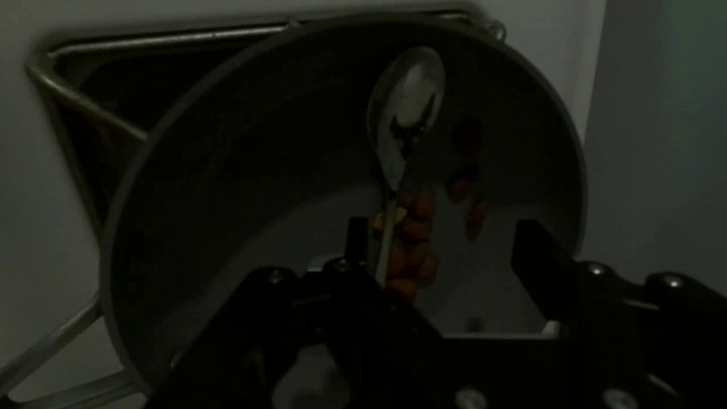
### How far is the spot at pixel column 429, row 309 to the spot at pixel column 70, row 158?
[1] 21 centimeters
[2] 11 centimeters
[1]

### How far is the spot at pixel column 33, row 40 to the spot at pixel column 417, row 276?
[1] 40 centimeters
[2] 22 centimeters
[2]

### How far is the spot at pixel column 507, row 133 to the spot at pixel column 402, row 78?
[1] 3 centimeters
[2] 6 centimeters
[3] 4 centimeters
[2]

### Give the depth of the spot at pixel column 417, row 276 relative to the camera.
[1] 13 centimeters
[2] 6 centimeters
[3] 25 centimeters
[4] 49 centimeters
[3]

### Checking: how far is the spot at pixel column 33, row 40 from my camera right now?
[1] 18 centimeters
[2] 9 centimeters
[1]

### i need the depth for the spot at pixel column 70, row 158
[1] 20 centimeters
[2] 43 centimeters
[1]

